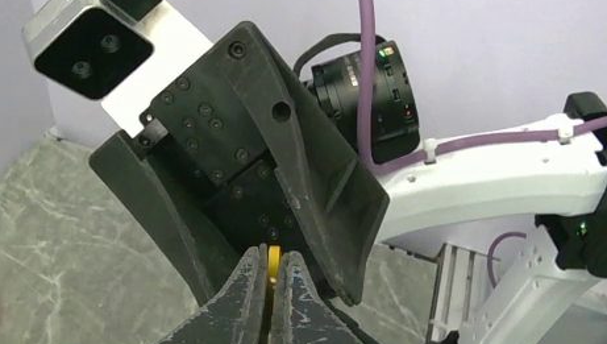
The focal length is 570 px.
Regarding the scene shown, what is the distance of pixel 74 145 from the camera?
98.7cm

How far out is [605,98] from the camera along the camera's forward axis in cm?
71.4

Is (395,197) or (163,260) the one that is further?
(163,260)

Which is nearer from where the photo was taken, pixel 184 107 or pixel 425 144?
pixel 184 107

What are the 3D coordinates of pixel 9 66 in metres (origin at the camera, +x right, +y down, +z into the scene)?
(-0.442, -0.158, 0.857)

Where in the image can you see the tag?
(273, 261)

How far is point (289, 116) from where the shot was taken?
228mm

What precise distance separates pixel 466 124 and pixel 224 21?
0.364 m

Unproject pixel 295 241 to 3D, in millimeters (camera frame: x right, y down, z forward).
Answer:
(-4, 33, 266)

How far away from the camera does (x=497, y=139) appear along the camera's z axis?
407mm

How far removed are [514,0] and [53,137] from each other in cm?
77.0

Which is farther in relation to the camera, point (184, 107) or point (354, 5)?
point (354, 5)

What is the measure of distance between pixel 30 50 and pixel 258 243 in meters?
0.130

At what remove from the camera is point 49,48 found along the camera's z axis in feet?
0.792

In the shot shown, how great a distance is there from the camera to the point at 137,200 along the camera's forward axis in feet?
0.800

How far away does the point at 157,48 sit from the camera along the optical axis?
0.264 meters

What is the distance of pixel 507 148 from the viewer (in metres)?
0.403

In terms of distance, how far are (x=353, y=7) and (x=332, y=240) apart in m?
0.585
